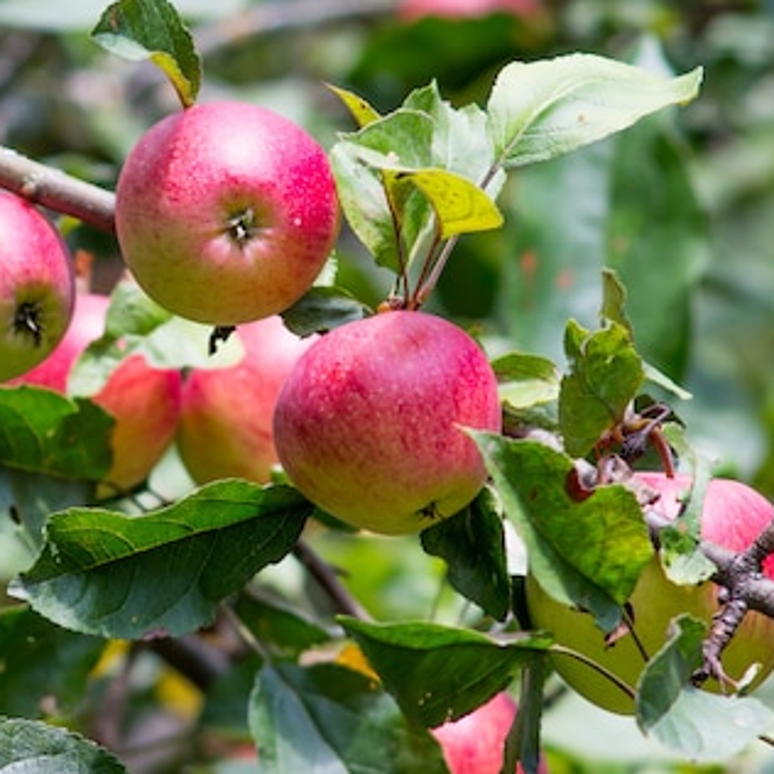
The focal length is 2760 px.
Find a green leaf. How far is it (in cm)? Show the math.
Location: (160, 559)
Edges: (25, 598), (309, 515)
Apparent span = √((309 − 25)² + (598 − 515)²) = 296 px
Real span ≈ 8.5 cm
Distance from the camera = focal length × real span ÷ apparent span = 2760 × 8.5 ÷ 296 = 79.3 cm
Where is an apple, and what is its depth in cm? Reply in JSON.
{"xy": [674, 598], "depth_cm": 74.9}
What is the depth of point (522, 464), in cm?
71.8
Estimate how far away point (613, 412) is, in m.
0.75
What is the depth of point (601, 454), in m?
0.76
